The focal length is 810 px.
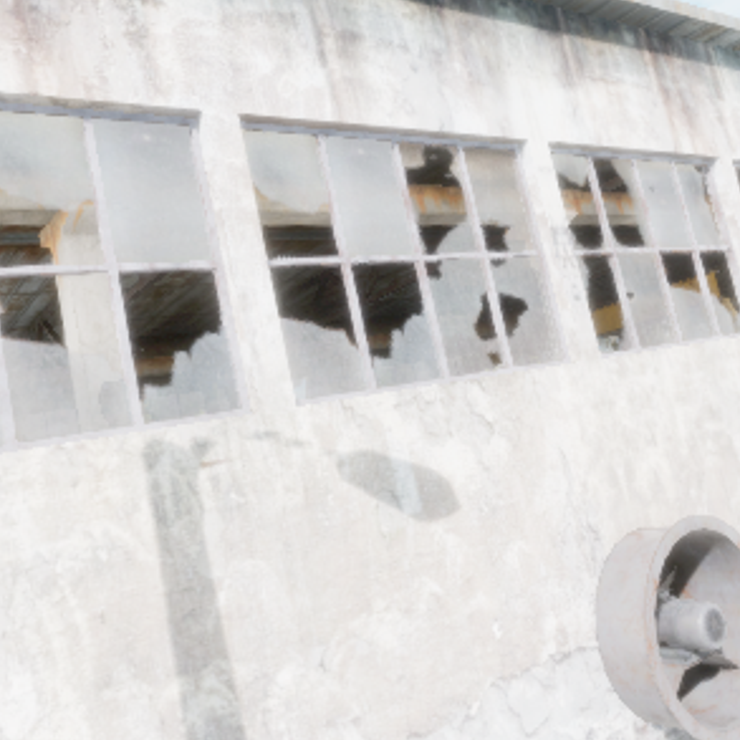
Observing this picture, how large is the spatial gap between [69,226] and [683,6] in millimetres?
8768

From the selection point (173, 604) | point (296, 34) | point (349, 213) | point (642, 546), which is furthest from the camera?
point (349, 213)

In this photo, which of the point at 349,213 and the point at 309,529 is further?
the point at 349,213

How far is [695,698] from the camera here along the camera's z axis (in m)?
8.98

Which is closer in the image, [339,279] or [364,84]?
[364,84]

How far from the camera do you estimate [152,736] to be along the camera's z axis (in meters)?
5.62

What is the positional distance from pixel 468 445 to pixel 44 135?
7.39 meters

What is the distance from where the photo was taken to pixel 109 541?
18.7 ft

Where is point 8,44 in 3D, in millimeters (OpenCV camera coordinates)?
(-2724, -2465, 5989)

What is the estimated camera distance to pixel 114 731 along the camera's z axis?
548 cm

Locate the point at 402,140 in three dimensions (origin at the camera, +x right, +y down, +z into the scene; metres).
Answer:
(0.34, -2.41, 8.36)

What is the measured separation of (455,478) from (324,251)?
13.6 metres

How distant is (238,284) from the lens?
6715 mm

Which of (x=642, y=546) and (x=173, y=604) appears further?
(x=642, y=546)

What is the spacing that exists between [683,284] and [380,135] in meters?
14.6

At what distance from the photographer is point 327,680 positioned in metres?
6.46

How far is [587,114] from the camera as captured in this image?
10.1m

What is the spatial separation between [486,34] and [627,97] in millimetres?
2540

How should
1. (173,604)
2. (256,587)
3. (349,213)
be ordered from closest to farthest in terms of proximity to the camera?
(173,604) → (256,587) → (349,213)

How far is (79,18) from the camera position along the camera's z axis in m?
6.36

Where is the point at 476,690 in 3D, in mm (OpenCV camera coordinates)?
(939, 2833, 7275)

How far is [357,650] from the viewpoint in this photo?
6.67 metres

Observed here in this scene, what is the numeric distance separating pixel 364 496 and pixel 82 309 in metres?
4.03
